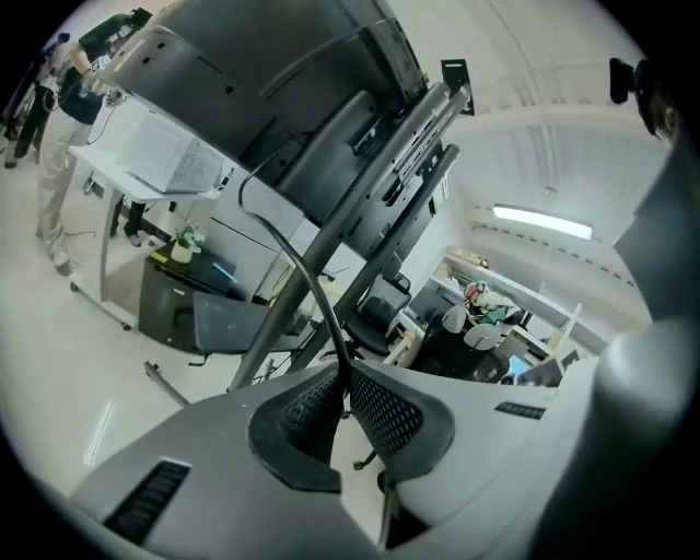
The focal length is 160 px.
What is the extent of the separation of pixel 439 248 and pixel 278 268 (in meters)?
2.574

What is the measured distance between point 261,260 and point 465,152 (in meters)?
2.748

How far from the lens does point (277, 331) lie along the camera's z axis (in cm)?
34.8

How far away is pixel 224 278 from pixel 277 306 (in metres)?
0.733

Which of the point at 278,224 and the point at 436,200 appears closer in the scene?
the point at 436,200

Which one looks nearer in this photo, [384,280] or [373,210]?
[373,210]

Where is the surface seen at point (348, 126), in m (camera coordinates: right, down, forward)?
(0.000, -0.328, 0.288)

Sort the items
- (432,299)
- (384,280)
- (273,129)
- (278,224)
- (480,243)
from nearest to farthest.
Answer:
1. (273,129)
2. (278,224)
3. (384,280)
4. (432,299)
5. (480,243)

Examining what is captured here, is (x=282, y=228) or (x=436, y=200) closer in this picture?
(x=436, y=200)

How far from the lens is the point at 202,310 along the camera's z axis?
14.82 inches

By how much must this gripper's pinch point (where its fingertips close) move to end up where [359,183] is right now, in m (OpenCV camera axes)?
(0.013, -0.231, 0.181)

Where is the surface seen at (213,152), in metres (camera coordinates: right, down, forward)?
(-0.663, -0.609, 0.558)

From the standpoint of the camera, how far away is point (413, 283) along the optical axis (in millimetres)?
2675

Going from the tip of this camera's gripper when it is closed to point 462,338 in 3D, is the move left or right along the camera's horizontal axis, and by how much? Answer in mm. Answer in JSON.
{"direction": "right", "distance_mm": 593}

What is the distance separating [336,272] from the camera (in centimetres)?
158.7

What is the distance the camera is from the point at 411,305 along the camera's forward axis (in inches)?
97.46

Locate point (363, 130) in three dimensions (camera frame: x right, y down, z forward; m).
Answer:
(0.036, -0.338, 0.309)

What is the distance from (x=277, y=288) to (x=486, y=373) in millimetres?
1689

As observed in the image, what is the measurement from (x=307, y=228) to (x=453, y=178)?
2451 mm

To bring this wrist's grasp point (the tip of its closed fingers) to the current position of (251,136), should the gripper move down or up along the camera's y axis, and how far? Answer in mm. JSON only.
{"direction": "up", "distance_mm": 287}

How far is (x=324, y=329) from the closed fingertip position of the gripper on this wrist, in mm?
427

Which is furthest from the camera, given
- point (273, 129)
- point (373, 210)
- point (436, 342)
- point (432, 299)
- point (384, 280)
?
point (432, 299)

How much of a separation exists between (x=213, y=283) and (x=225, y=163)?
1.256 metres

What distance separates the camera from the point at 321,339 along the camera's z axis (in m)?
0.518

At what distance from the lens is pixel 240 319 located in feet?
1.520

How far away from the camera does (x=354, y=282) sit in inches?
19.54

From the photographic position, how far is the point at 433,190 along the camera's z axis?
450 mm
